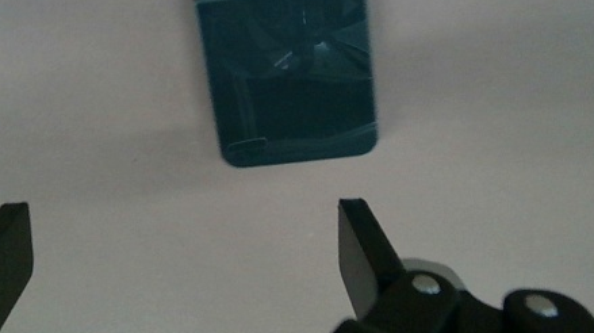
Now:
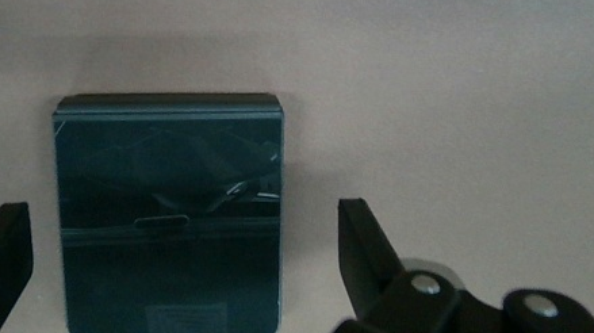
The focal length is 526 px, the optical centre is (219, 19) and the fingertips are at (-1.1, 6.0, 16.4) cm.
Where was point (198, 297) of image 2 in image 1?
[314, 125]
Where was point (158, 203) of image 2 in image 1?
[278, 56]
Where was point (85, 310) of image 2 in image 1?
[234, 142]
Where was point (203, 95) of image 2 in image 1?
out of view
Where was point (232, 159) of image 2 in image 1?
[330, 17]
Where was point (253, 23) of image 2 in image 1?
out of view
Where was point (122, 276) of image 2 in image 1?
[257, 114]
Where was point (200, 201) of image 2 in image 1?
[309, 51]
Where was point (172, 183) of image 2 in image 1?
[287, 40]
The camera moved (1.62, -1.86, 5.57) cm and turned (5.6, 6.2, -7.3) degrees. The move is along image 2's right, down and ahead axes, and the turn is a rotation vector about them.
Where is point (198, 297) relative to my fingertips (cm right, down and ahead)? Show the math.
Same point in image 1: (314, 125)
Lens distortion: small
With the camera's turn undone = (314, 125) rotated by (-5.6, -6.2, 7.3) degrees = (240, 186)
Shift in y = 186 - 297 = -111 px
Pixels from centre = 186 - 19 = 167 px
Depth = (focal length × move down - pixels from centre × move ahead) / shift = (526 × (-1.86) - 167 × 5.57) / (-111) = (-978.36 - 930.19) / (-111) = -1908.55 / (-111) = 17.2 cm
Right of the camera = (x - centre x) × depth / focal length = (198 - 219) × 17.2 / 526 = -0.7 cm
Down from the camera = (y - centre y) × depth / focal length = (297 - 19) × 17.2 / 526 = 9.1 cm
From the fingertips = (right, down, depth) - fingertips = (-0.7, 9.1, 17.2) - (-1.1, 6.0, 16.4) = (0.4, 3.1, 0.8) cm
Between the fingers? no
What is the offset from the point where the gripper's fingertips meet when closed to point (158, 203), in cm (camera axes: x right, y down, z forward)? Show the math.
Same point in image 1: (278, 56)
Lens distortion: small
With the camera's turn undone = (278, 56) rotated by (-5.6, -6.2, 7.3) degrees = (213, 111)
Shift in y = 111 - 203 = -92 px
Pixels from centre = 111 - 19 = 92 px
Depth = (focal length × move down - pixels from centre × move ahead) / shift = (526 × (-1.86) - 92 × 5.57) / (-92) = (-978.36 - 512.44) / (-92) = -1490.8 / (-92) = 16.2 cm
Right of the camera = (x - centre x) × depth / focal length = (158 - 219) × 16.2 / 526 = -1.9 cm
Down from the camera = (y - centre y) × depth / focal length = (203 - 19) × 16.2 / 526 = 5.7 cm
From the fingertips = (right, down, depth) - fingertips = (-1.9, 5.7, 16.2) - (-1.1, 6.0, 16.4) = (-0.8, -0.3, -0.2) cm
Between the fingers? yes
